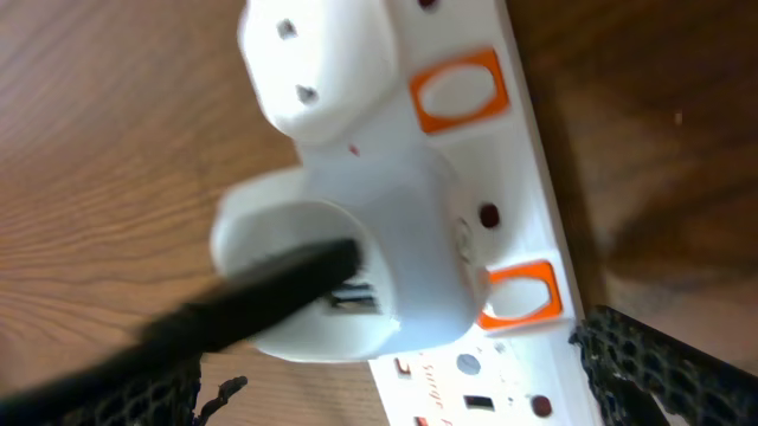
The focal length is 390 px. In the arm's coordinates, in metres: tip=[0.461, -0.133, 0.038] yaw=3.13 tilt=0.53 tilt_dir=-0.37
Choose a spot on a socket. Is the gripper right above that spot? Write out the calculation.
Socket: pixel (520, 154)
Going straight down, the gripper lands at: (374, 352)
Gap right in the image ≈ 0.025 m
Gap up in the image ≈ 0.047 m
Image right, in the arm's axes = (cos(yaw), sin(yaw)) = (cos(3.13), sin(3.13)) = (-1.000, 0.012)
Image up, in the arm's axes = (-sin(yaw), cos(yaw)) = (-0.012, -1.000)
Move = gap right × image right + gap up × image up = 0.025 × (-1.000, 0.012) + 0.047 × (-0.012, -1.000) = (-0.026, -0.047) m
Goal = tip + move = (0.461, -0.133) + (-0.026, -0.047) = (0.435, -0.180) m
Distance to move = √((-0.026)² + (-0.047)²) = 0.054 m
Lined up (within 0.02 m)? 0.054 ≥ 0.02, so no
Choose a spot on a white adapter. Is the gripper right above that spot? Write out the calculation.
White adapter: pixel (415, 260)
Going straight down, the gripper lands at: (374, 352)
Gap right in the image ≈ 0.014 m
Gap up in the image ≈ 0.029 m
Image right, in the arm's axes = (cos(yaw), sin(yaw)) = (cos(3.13), sin(3.13)) = (-1.000, 0.012)
Image up, in the arm's axes = (-sin(yaw), cos(yaw)) = (-0.012, -1.000)
Move = gap right × image right + gap up × image up = 0.014 × (-1.000, 0.012) + 0.029 × (-0.012, -1.000) = (-0.014, -0.029) m
Goal = tip + move = (0.461, -0.133) + (-0.014, -0.029) = (0.447, -0.162) m
Distance to move = √((-0.014)² + (-0.029)²) = 0.032 m
Lined up (within 0.02 m)? 0.032 ≥ 0.02, so no
